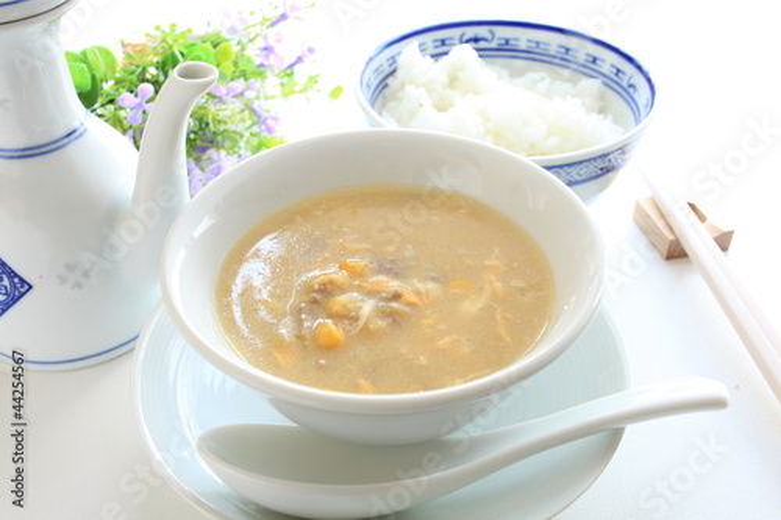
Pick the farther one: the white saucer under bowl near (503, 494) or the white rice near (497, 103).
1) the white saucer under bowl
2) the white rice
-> 2
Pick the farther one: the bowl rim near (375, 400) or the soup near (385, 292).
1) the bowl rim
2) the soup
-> 2
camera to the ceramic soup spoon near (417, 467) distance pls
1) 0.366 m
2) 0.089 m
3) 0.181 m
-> 1
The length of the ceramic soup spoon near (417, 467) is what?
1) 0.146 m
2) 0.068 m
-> 1
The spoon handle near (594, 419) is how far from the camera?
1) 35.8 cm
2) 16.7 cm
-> 1
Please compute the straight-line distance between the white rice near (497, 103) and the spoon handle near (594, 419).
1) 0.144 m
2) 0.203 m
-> 2
